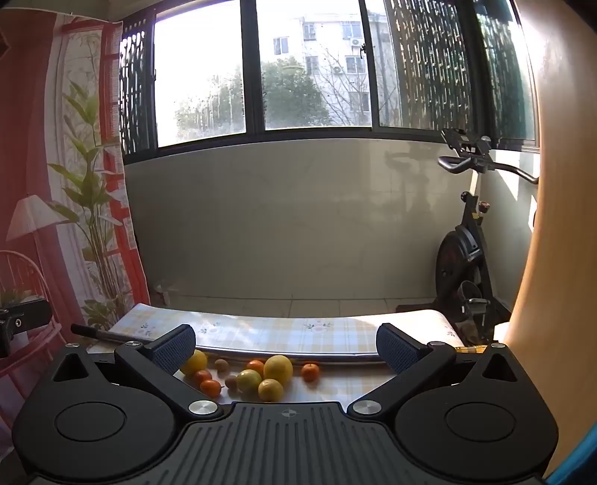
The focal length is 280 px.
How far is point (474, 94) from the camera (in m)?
1.254
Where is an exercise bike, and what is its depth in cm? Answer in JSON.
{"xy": [465, 297], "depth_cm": 81.1}
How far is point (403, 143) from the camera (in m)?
1.366
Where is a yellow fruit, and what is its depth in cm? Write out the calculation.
Pixel: (278, 366)
Opposite edges: (265, 363), (292, 374)
Apparent size = sqrt((292 - 265)**2 + (374 - 363)**2) = 29 px
Actual size ~ 5.5 cm
Distance from the camera = focal length * actual size / apparent size = 280 * 5.5 / 29 = 53.1 cm
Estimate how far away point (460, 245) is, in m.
1.157
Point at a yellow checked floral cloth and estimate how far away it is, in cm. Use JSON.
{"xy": [343, 334], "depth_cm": 64.7}
